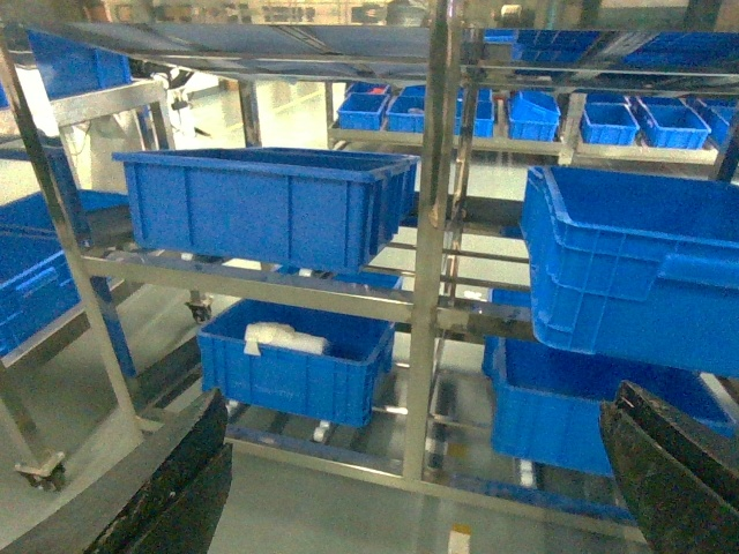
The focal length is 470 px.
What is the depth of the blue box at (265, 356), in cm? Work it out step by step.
Physical size ≈ 40.8 cm
Endpoints: (199, 345), (377, 375)
Apparent size = √((377 - 199)² + (375 - 345)²) = 181 px
Depth = focal length × physical size / apparent size = 470 × 40.8 / 181 = 105.9 cm
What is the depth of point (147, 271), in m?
0.82
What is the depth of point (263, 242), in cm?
80.6
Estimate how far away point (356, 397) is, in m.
1.01
